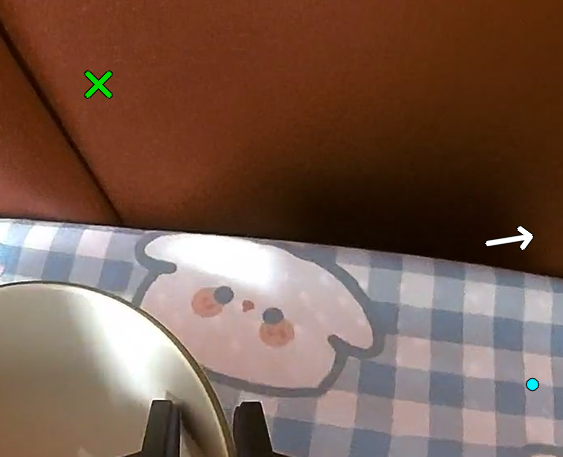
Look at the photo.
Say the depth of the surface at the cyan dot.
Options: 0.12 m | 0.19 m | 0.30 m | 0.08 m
0.19 m
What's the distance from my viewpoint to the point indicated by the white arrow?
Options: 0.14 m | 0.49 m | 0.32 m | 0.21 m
0.21 m
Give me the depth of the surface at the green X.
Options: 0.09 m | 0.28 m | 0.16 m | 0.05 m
0.16 m
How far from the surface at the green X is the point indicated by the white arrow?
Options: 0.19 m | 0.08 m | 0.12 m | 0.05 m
0.19 m
